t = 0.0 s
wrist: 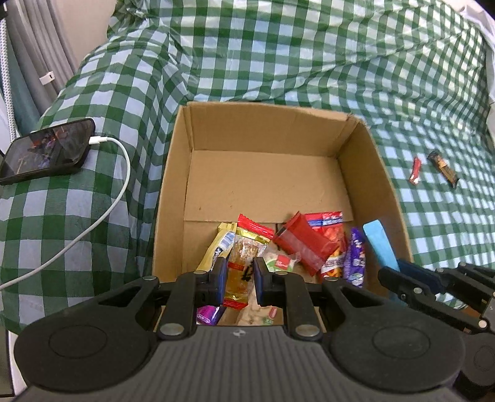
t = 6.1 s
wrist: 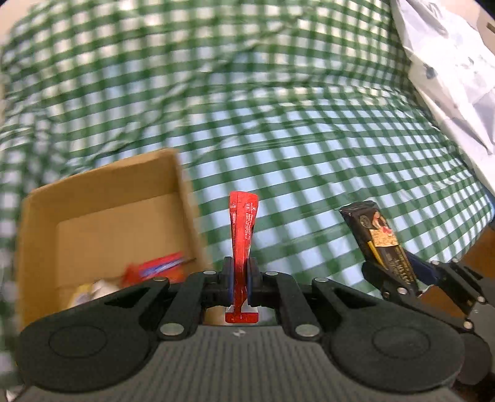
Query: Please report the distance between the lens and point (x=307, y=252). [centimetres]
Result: 36.9 centimetres
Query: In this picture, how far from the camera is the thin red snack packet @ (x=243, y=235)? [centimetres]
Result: 16.0 centimetres
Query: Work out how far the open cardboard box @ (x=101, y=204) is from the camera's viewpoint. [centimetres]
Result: 34.9 centimetres
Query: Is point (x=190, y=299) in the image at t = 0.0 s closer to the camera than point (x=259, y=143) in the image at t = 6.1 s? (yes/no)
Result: Yes
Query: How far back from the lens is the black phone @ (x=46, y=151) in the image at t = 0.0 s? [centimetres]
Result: 19.4 centimetres
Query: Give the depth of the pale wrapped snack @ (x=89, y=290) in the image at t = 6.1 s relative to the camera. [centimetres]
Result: 28.9 centimetres
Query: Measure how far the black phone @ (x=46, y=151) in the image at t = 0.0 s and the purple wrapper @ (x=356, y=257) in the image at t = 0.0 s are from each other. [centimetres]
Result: 41.2 centimetres
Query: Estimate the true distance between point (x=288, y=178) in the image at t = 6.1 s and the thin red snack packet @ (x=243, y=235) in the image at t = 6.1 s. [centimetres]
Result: 31.2 centimetres
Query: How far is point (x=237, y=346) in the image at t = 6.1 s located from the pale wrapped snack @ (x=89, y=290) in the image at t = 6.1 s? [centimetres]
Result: 34.8 centimetres
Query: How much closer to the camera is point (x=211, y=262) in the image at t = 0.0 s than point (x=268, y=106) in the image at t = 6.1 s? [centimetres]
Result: 29.1 centimetres
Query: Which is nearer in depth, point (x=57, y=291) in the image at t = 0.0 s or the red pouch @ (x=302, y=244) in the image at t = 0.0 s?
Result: Point (x=57, y=291) in the image at t = 0.0 s
